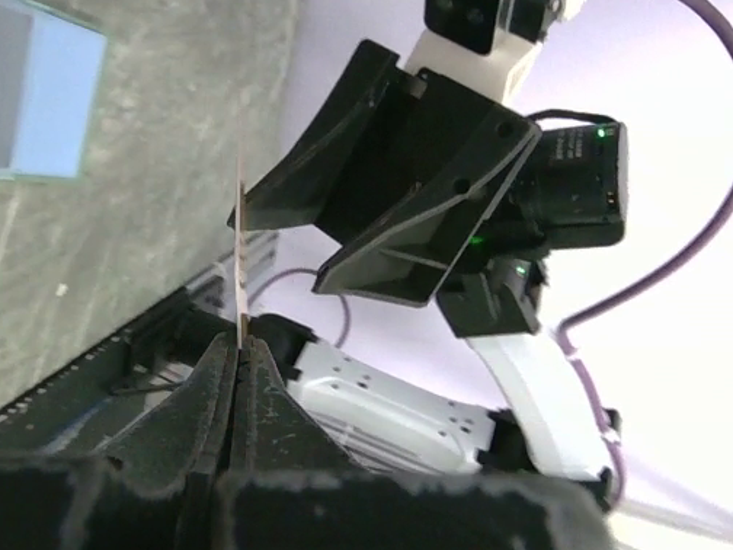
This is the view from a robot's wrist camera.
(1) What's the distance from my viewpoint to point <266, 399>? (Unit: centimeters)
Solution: Roughly 10.1 centimeters.
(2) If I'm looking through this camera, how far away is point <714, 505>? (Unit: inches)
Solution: Point <714, 505> sits about 38.0 inches away.
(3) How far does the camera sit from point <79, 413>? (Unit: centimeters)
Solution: I'd say 52.7 centimeters.
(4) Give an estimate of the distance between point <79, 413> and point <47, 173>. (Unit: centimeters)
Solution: Somewhere around 24.8 centimeters.
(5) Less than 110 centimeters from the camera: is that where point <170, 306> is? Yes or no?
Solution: Yes.
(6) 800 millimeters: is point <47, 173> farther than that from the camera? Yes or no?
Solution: No.
